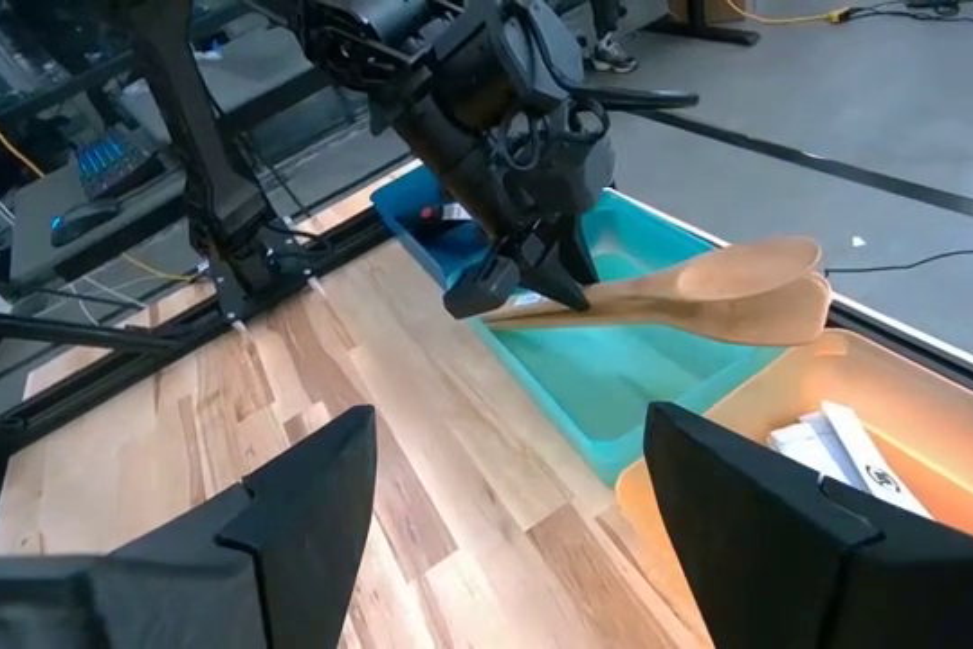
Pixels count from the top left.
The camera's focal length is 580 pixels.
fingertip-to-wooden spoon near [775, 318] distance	32 cm.
